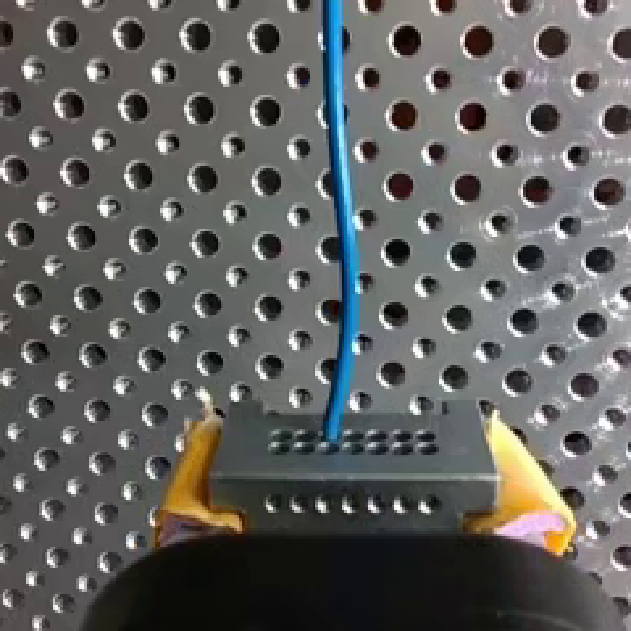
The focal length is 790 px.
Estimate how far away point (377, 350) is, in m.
0.254
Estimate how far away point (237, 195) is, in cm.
24.3
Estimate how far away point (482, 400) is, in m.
0.257
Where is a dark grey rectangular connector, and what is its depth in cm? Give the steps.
Position in the image: (403, 479)
Opposite edges: (211, 467), (495, 467)
Size in the image = 495 - 211 = 284 px
Actual size ≈ 4.0 cm
Depth = focal length * actual size / size in the image = 790 * 4.0 / 284 = 11.1 cm
